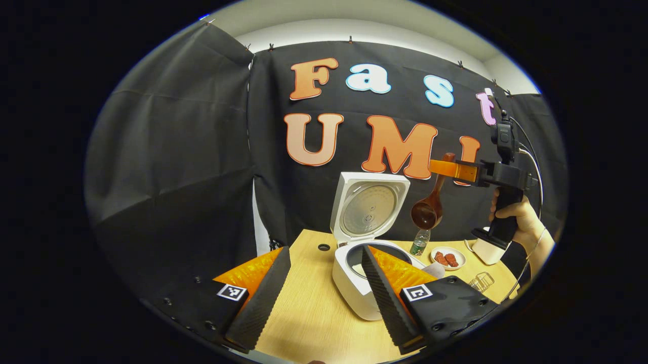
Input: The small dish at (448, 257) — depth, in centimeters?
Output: 51.9
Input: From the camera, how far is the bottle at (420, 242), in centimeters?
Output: 52.7
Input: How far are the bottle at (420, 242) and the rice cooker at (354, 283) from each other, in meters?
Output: 0.380
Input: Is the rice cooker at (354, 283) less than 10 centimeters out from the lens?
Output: No.
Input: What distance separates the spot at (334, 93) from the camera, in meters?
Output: 0.718
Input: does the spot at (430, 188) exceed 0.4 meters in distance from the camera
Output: Yes.
